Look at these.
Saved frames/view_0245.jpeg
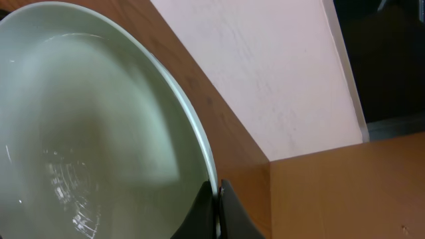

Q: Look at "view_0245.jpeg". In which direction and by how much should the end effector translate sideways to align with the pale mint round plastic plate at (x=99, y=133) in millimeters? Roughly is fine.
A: 68 millimetres to the left, roughly.
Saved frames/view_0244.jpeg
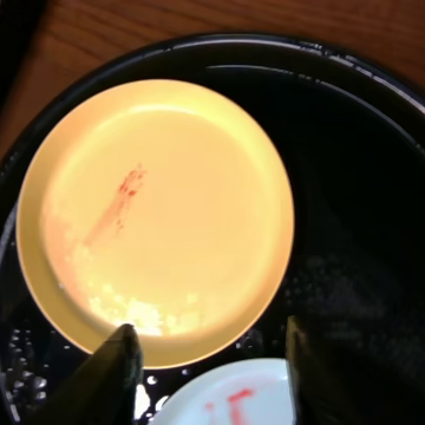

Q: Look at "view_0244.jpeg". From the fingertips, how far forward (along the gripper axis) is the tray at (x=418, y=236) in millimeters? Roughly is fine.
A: Roughly 127 millimetres ahead of the tips.
